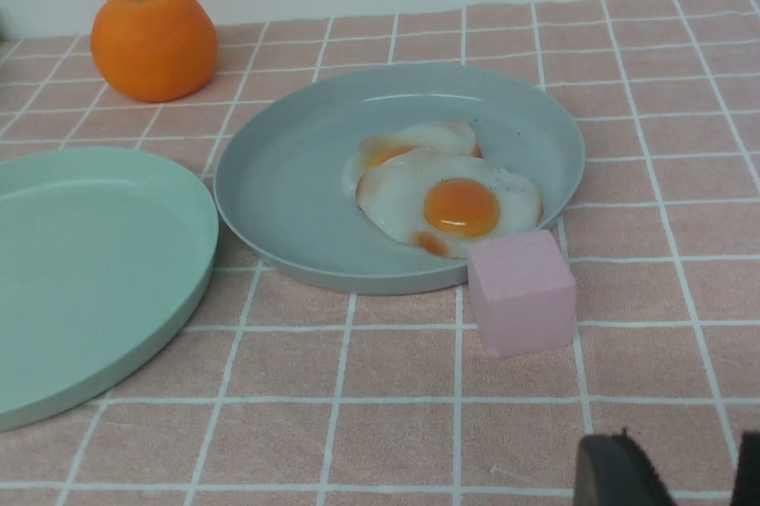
* **the orange at <152, 39> camera depth:** 44 cm
* **the pink cube at <522, 280> width, estimated:** 4 cm
* **the pink cube at <522, 280> distance to camera:** 28 cm
